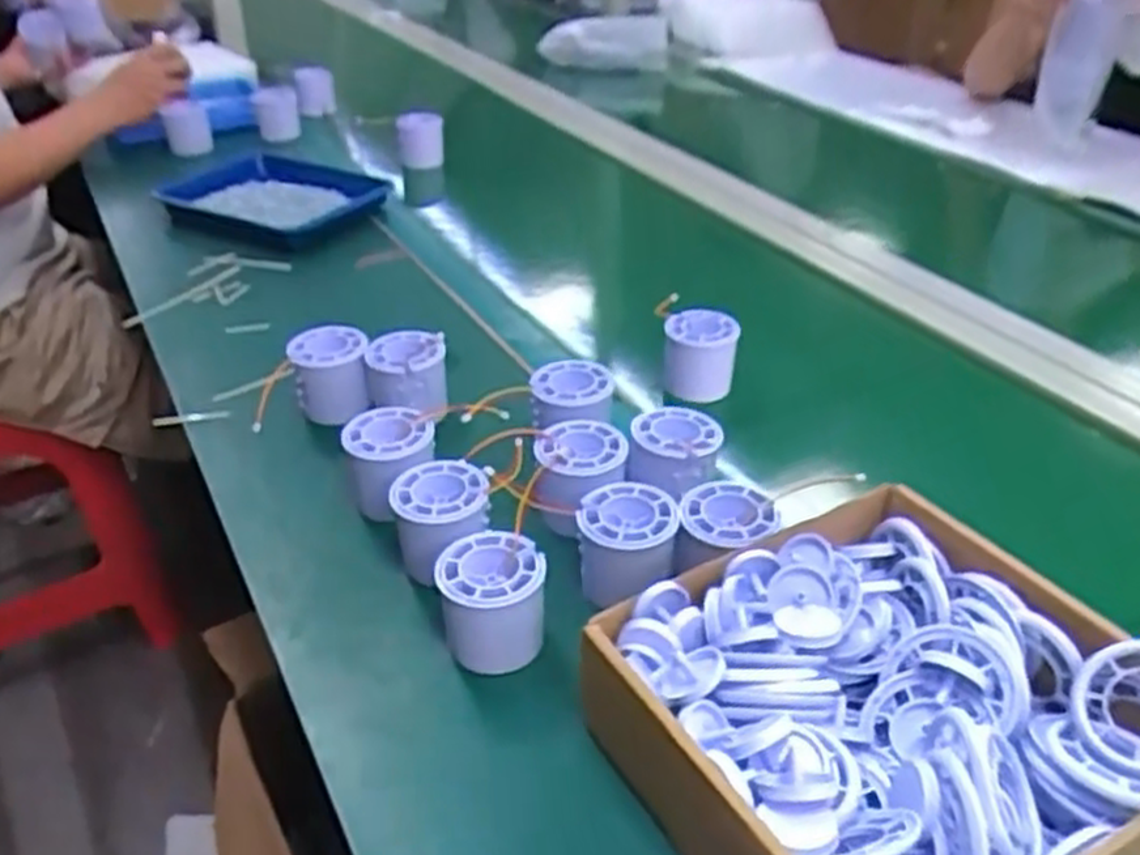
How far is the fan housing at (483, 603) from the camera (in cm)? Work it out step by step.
Edge pixels: (490, 530), (490, 676)
True span ≈ 7.7 cm
Apparent span = 676 - 530 = 146 px
Focal length ≈ 960 px
Depth = focal length * true span / apparent span = 960 * 7.7 / 146 = 50.6 cm
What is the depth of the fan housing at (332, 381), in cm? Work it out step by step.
Edge pixels: (326, 325), (326, 426)
True span ≈ 7.4 cm
Apparent span = 426 - 325 = 101 px
Depth = focal length * true span / apparent span = 960 * 7.4 / 101 = 70.3 cm
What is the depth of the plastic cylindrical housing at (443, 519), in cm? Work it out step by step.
Edge pixels: (431, 461), (431, 587)
True span ≈ 7.3 cm
Apparent span = 587 - 461 = 126 px
Depth = focal length * true span / apparent span = 960 * 7.3 / 126 = 55.6 cm
